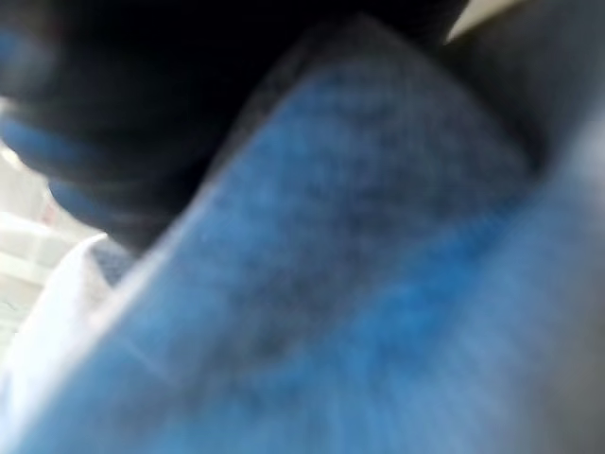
Where along the depth axis is pixel (404, 282), counting from the camera? (in millimeters) Answer in JSON.
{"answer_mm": 70}

Does pixel (107, 332) lie beyond 110 mm of the camera? Answer in JSON.
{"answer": false}

Find the distance between pixel (418, 70) and the camera. (in millimeters) Answer in JSON.
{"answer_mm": 77}

Camera distance of pixel (300, 344)? (in millimeters) Answer in JSON.
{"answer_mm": 60}

From the camera, how far is pixel (587, 172)? (in millimeters) Answer in JSON.
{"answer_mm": 60}

what depth is pixel (16, 100) at
(in millimeters) Answer in JSON.
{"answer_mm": 69}

Tell me if pixel (198, 212) is beyond 29 mm from the camera. Answer in JSON.
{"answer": true}

